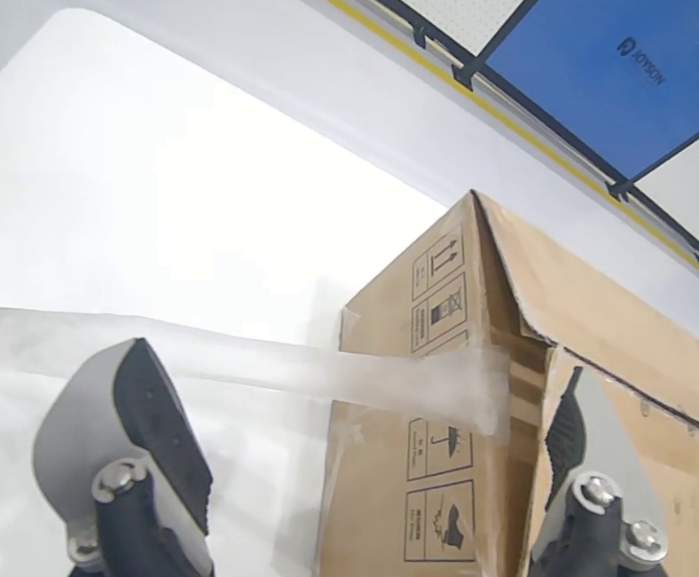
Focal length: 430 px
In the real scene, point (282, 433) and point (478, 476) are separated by 16.5 centimeters, point to point.
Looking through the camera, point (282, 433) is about 29.7 centimeters away.
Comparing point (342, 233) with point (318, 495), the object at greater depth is point (342, 233).
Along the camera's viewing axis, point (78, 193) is 31.2 centimeters out.
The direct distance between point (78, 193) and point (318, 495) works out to 27.5 centimeters.
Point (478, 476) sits 17.2 centimeters from the camera.
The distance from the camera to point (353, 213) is 45.7 centimeters.
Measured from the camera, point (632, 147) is 266.8 centimeters away.
